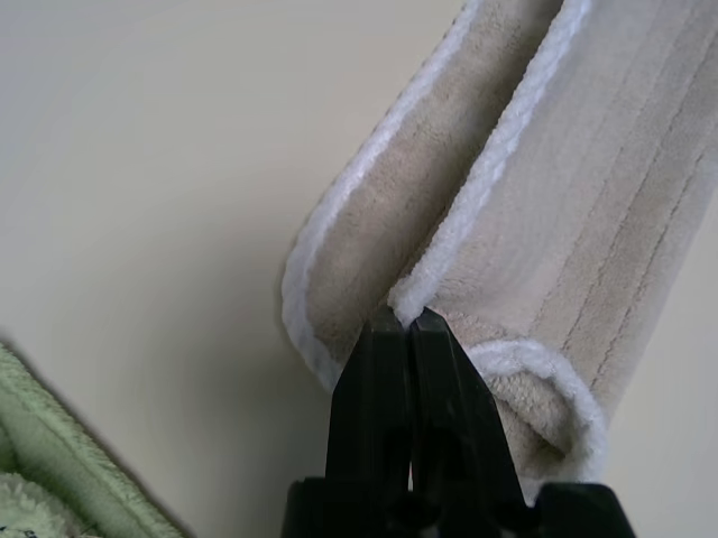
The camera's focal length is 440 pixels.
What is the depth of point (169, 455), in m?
0.17
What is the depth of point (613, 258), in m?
0.18
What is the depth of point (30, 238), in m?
0.19
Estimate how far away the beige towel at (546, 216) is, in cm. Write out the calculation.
Physical size ≈ 14.4 cm
Edge pixels: (365, 144), (677, 269)
Size in the image = √((677 - 365)² + (269 - 144)²) = 336 px
Distance = focal length × physical size / size in the image = 440 × 14.4 / 336 = 18.9 cm
